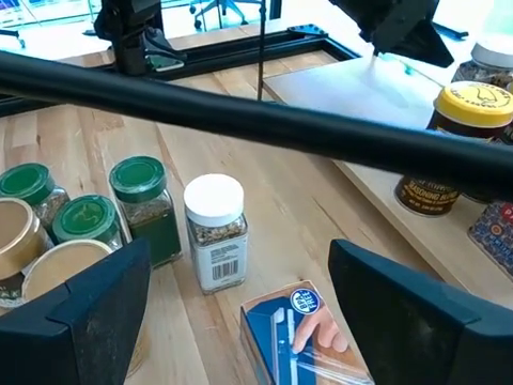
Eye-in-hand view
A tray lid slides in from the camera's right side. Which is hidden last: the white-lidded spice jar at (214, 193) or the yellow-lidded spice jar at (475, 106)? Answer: the white-lidded spice jar
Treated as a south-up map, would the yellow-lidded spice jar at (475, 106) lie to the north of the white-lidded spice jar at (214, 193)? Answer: no
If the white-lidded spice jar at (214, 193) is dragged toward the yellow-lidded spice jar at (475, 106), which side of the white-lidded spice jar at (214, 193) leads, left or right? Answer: right
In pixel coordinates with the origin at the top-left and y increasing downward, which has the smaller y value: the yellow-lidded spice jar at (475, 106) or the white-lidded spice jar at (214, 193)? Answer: the yellow-lidded spice jar
